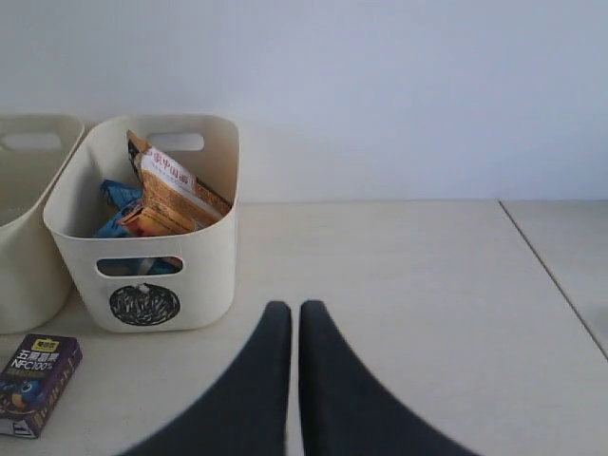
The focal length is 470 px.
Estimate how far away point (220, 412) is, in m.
0.07
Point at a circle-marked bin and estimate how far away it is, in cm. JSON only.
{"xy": [193, 296], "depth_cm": 47.3}
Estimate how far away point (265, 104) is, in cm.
60.1
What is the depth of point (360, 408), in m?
0.07
